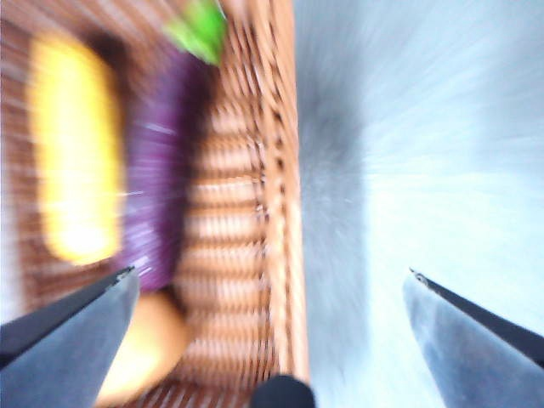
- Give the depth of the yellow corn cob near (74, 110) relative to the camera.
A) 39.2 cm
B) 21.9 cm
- B) 21.9 cm
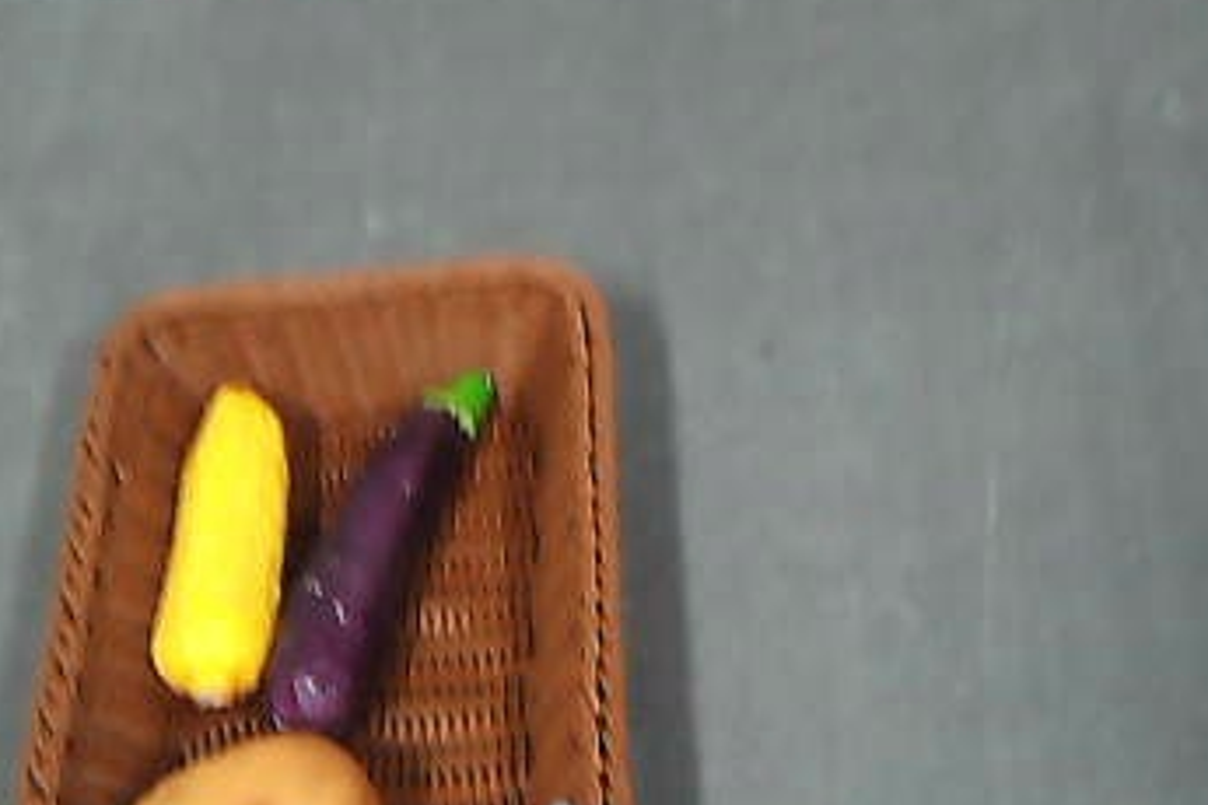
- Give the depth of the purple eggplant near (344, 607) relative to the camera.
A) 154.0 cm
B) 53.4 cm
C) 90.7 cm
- B) 53.4 cm
